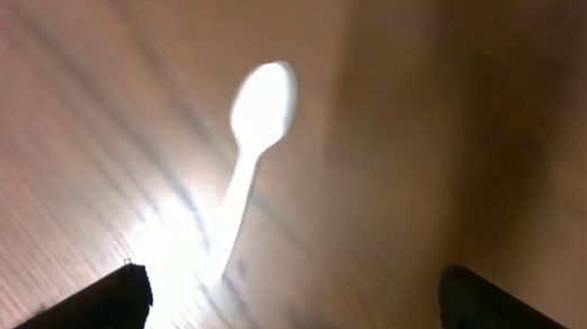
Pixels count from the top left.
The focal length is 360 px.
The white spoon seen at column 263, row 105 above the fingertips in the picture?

yes

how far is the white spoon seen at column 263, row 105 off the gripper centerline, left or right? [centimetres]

1.9 centimetres to the left

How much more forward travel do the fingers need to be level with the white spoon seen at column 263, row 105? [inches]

around 7.2 inches

